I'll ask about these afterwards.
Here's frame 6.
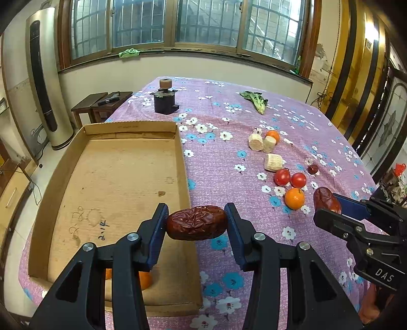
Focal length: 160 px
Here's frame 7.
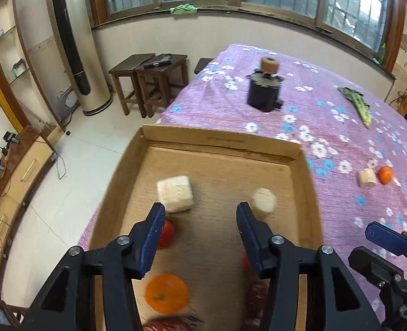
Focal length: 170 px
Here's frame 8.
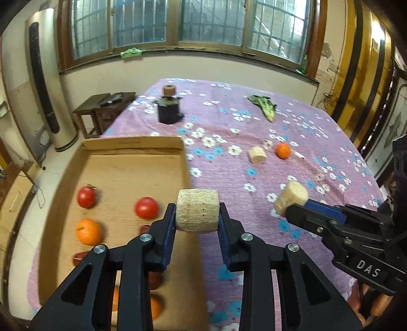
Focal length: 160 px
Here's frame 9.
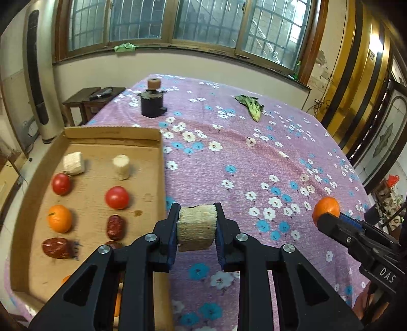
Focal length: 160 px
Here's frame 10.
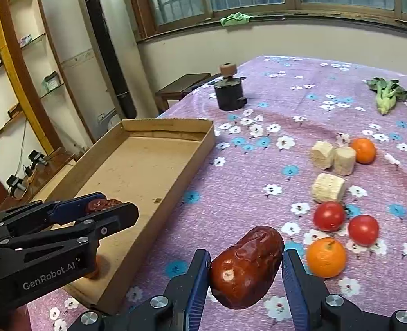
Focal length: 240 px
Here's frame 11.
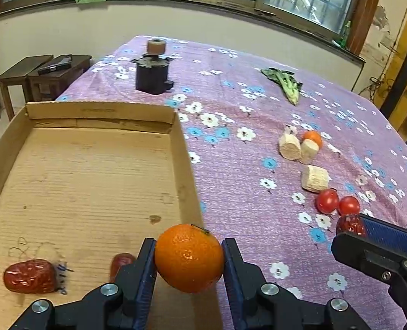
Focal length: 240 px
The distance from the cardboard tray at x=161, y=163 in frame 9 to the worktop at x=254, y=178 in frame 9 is 166 mm.
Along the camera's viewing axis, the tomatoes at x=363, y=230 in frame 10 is 176 mm out.
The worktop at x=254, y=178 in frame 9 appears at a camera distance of 272 mm.
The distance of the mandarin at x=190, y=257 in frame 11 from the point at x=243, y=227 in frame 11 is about 142 mm.
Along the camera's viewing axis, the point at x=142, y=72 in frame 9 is 1150 mm out.
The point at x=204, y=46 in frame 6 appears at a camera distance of 1113 mm.
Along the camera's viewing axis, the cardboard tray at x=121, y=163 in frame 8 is 264 mm out.
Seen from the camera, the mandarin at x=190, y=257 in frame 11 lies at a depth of 96 mm.
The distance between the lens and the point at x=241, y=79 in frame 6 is 1190 mm.
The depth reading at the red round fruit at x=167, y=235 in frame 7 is 139 mm.
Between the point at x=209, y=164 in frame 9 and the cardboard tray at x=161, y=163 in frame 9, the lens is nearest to the cardboard tray at x=161, y=163 in frame 9.
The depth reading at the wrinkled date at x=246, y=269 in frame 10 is 100 mm.
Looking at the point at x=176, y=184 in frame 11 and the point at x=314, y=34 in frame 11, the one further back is the point at x=314, y=34 in frame 11.
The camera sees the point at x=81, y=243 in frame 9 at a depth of 136 mm.
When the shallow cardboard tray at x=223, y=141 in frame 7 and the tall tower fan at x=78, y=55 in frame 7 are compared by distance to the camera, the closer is the shallow cardboard tray.
